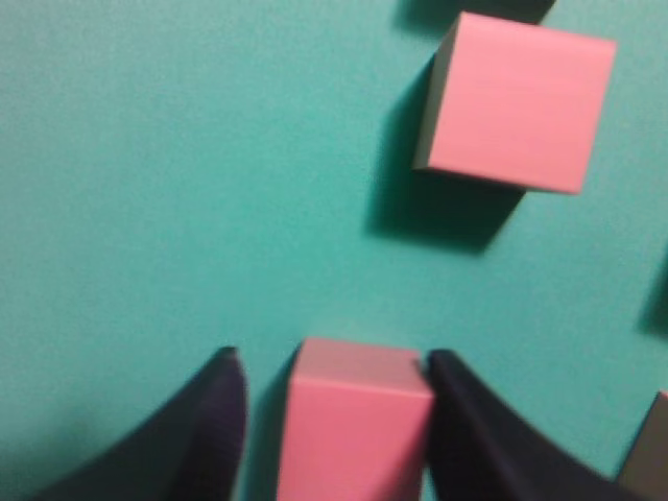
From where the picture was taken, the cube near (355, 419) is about 0.10 meters away.
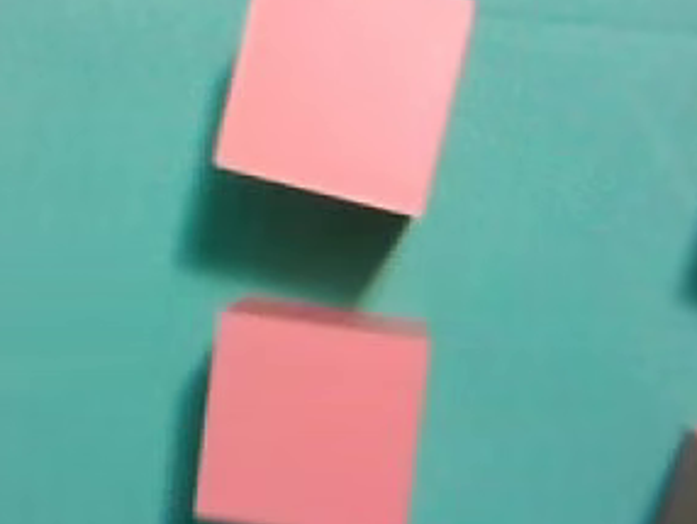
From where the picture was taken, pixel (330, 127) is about 0.16 meters away.
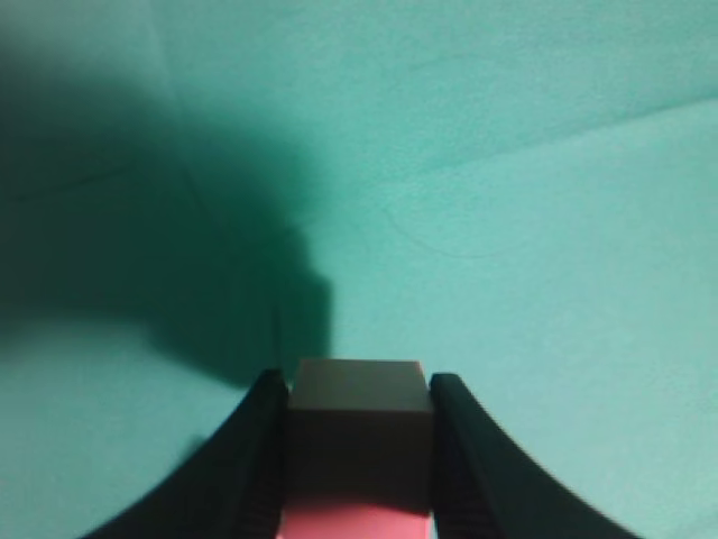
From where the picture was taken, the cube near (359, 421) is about 0.11 meters away.
